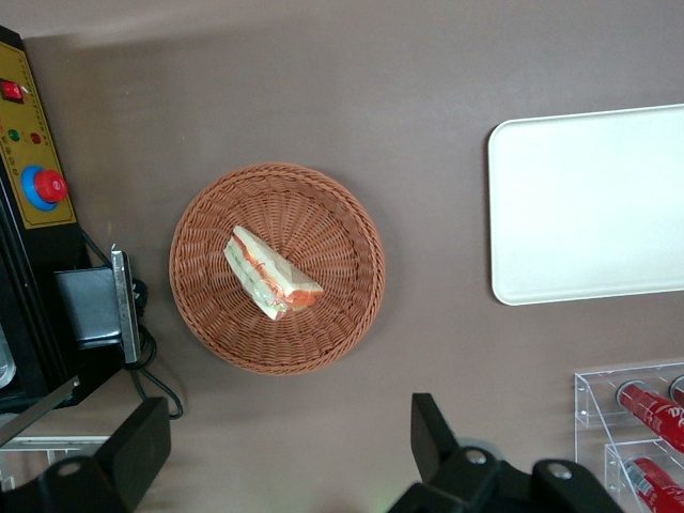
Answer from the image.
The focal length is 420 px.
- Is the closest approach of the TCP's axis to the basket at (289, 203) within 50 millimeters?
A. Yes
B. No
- B
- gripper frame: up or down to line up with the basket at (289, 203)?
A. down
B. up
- B
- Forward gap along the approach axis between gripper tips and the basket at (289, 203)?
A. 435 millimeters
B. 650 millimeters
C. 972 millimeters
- A
